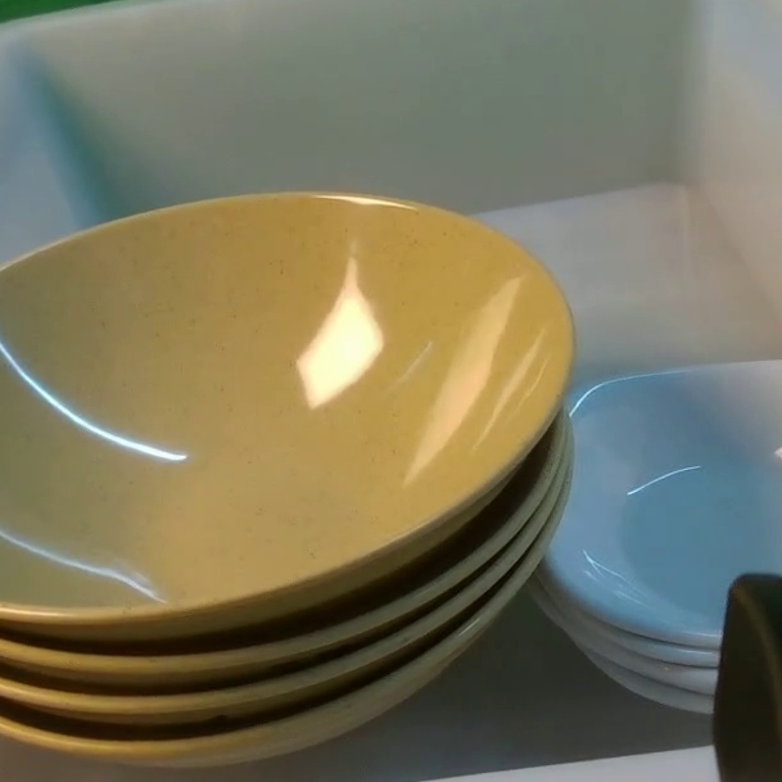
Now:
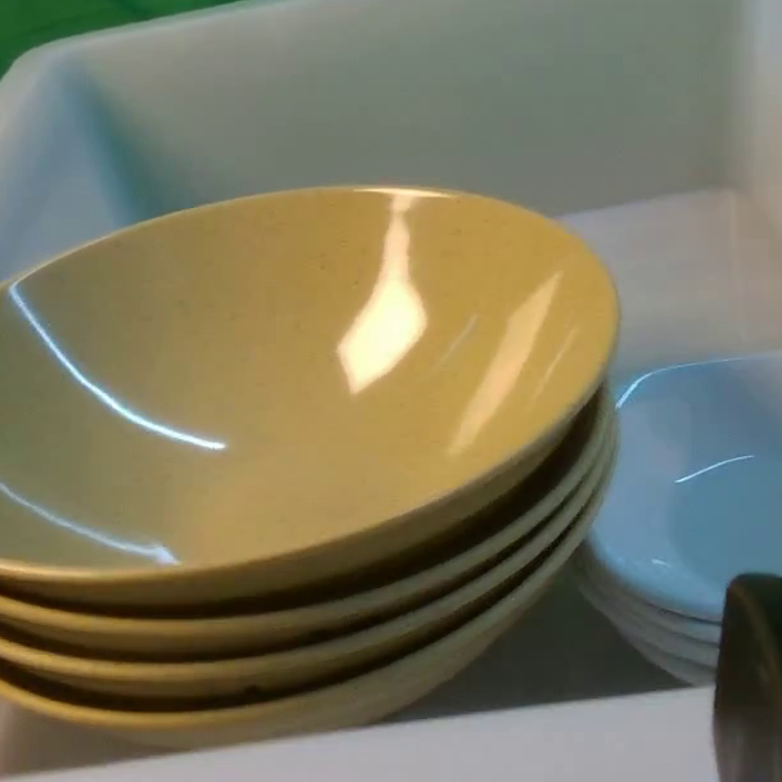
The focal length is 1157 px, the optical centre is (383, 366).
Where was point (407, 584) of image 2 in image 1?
[374, 617]
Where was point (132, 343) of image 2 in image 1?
[93, 351]
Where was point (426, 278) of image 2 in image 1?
[385, 288]
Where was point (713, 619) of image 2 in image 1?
[660, 636]
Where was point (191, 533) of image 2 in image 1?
[158, 550]
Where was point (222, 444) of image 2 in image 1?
[184, 455]
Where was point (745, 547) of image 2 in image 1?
[697, 561]
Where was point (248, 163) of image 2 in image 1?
[204, 152]
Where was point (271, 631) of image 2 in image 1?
[241, 664]
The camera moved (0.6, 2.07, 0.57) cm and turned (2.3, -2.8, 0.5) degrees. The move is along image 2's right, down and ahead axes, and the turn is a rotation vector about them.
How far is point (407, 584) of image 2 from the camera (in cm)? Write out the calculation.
Same point in image 1: (374, 617)
Lens distortion: small
Corrected for the turn = (374, 617) rotated by (-2.3, 2.8, -0.5) degrees = (433, 666)
Shift in y = 666 - 584 = 82 px
Pixels from centre = 666 - 366 = 300 px
Depth = (focal length · move down - pixels from centre · move ahead) / shift = (1157 · 2.07 - 300 · 0.57) / 82 = (2394.99 - 171) / 82 = 2223.99 / 82 = 27.1 cm
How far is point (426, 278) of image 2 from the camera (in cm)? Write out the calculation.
Same point in image 1: (385, 288)
Lens distortion: small
Corrected for the turn = (385, 288) rotated by (-2.3, 2.8, -0.5) degrees = (441, 334)
Shift in y = 334 - 278 = 56 px
Pixels from centre = 334 - 366 = -32 px
Depth = (focal length · move down - pixels from centre · move ahead) / shift = (1157 · 2.07 - (-32) · 0.57) / 56 = (2394.99 - (-18.24)) / 56 = 2413.23 / 56 = 43.1 cm
